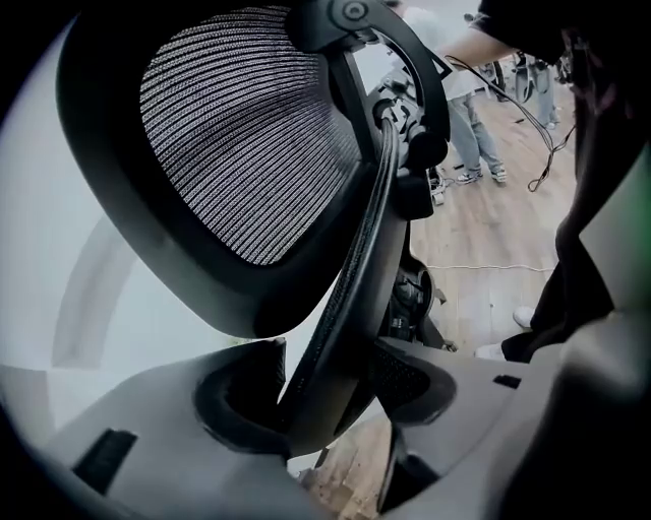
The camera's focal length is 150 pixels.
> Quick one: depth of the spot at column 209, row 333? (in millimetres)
593 mm
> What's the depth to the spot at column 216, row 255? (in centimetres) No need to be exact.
10 cm
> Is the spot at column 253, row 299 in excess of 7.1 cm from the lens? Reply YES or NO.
YES
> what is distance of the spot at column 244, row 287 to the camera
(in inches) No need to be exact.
4 in
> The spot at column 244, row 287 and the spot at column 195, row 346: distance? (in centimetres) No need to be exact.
79 cm
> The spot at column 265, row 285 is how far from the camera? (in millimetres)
122 mm
